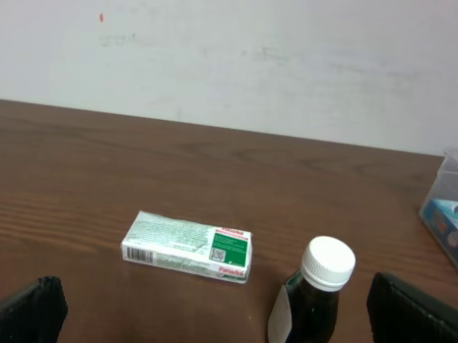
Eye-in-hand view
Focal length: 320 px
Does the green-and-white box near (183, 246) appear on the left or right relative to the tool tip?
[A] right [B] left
B
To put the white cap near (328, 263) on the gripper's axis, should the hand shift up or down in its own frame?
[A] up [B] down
B
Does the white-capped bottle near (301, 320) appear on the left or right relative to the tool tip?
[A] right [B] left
A
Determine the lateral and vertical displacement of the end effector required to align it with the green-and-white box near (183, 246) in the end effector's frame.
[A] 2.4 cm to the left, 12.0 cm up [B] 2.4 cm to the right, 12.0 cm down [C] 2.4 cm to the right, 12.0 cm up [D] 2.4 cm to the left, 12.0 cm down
D
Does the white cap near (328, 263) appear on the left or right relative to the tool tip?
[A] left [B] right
B
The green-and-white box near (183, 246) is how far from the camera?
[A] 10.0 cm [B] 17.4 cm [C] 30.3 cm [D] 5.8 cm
C
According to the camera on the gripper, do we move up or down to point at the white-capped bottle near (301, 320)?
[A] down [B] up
A
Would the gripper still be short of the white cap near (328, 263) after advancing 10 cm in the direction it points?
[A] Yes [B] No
B
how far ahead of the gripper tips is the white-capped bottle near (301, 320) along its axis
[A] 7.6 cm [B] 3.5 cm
A
